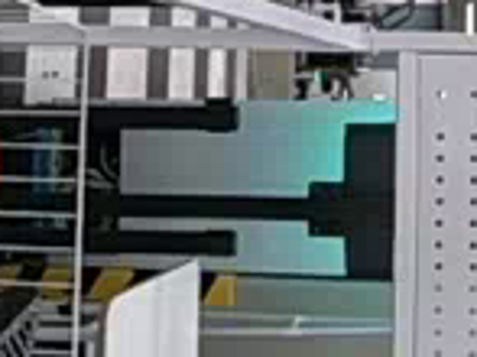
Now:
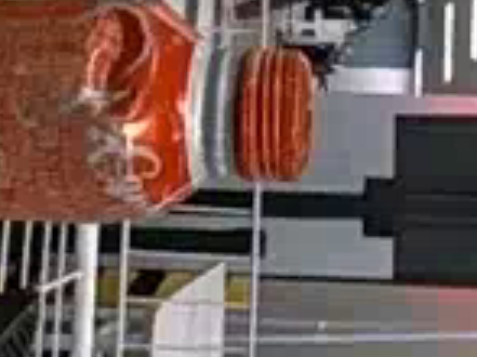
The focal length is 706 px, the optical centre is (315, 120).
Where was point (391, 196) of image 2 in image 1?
[334, 198]
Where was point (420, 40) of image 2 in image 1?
hidden
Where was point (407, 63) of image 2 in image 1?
hidden
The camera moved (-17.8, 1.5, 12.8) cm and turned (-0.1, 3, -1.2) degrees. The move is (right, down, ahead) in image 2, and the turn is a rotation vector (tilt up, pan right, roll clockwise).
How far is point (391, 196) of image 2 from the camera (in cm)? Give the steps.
Match in image 1: (334, 198)
Lens distortion: small
With the camera's turn undone = (334, 198) rotated by (0.1, -3, 1.2) degrees = (295, 197)
Disparity in x = 295 - 391 = -96 px
Pixels from centre = 295 - 315 = -20 px
Depth = (focal length * move right - pixels from centre * move ahead) / disparity = (706 * (-17.8) - (-20) * 12.8) / (-96) = (-12566.8 - (-256)) / (-96) = -12310.8 / (-96) = 128.2 cm
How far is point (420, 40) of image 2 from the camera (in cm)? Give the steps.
Match in image 1: hidden, so can't triangulate
Depth by eye ~ 877.5 cm
